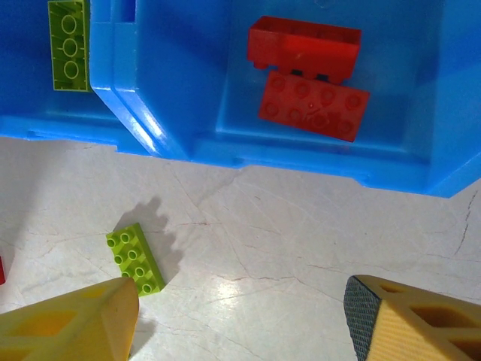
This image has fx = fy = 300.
Does nudging the lime-green lego at (x=132, y=255) toward the right edge of the picture mean closing in on the red lego at (x=325, y=108) sideways?
yes

For someone facing the lens head-on, which arm, left or right, could reach the red lego at (x=325, y=108) without crossing their body?
left

To drag a selection box from the center of the lime-green lego at (x=132, y=255) to the center of the red lego at (x=325, y=108) in top-origin pixel coordinates, would the y displacement be positive or negative?
negative

